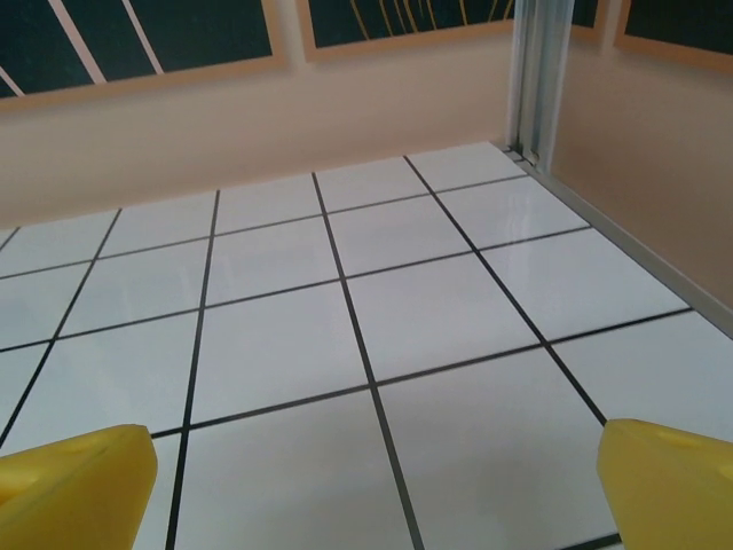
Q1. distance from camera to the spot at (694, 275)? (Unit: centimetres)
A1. approx. 33.4 cm

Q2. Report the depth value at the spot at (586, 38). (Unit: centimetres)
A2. approx. 41.8 cm

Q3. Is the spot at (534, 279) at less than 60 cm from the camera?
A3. yes

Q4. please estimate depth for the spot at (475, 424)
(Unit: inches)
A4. approx. 8.6 in

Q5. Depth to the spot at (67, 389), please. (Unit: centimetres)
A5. approx. 26.5 cm

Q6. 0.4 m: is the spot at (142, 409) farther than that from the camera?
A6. no

